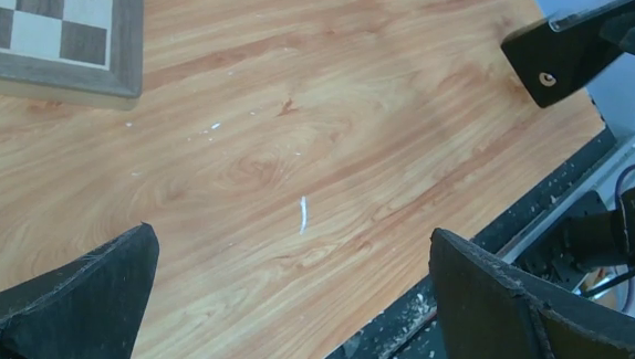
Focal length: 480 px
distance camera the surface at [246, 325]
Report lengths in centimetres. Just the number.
36.2
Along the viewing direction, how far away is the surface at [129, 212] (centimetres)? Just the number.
34.1
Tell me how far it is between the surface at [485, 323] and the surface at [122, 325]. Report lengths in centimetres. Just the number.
8.8
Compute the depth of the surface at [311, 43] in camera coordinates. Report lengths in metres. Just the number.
0.477
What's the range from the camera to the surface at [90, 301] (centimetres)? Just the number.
9.9
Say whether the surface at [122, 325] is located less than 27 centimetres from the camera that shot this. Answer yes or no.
Yes
